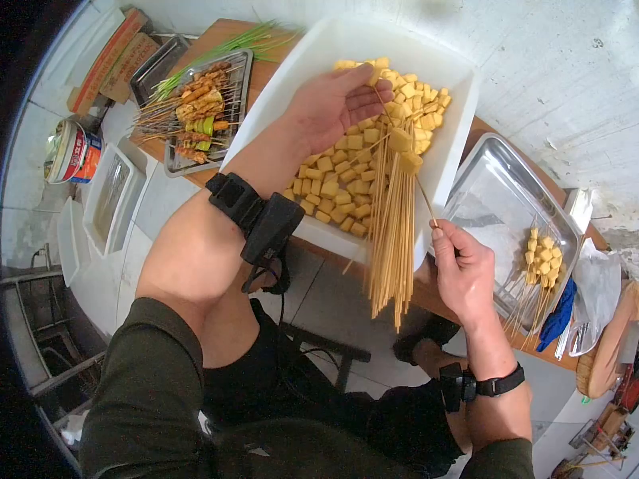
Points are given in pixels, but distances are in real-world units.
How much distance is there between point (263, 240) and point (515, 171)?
519 millimetres

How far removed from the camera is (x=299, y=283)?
2.495 ft

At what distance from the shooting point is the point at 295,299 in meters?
0.755

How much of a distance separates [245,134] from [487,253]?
14.13 inches

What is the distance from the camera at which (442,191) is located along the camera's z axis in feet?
1.030

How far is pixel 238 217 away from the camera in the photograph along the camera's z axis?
23.0 centimetres

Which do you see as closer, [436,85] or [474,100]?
[474,100]

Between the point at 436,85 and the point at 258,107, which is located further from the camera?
the point at 436,85

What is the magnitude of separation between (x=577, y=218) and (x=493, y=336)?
47.8 cm

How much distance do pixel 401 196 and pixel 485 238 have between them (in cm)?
23.5

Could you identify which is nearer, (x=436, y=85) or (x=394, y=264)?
(x=394, y=264)

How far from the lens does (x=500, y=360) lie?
0.205 m

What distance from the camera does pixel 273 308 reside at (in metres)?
0.764

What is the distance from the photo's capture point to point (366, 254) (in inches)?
12.57

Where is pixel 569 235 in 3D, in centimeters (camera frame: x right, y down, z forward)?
(60.1, -1.2, 36.2)

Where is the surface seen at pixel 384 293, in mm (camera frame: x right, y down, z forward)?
(81, 69, 300)

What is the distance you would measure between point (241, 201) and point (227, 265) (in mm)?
65

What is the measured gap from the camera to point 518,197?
1.333ft

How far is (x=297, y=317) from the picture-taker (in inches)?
29.65

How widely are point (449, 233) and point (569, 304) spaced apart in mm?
524

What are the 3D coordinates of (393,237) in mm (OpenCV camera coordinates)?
(100, -3, 322)
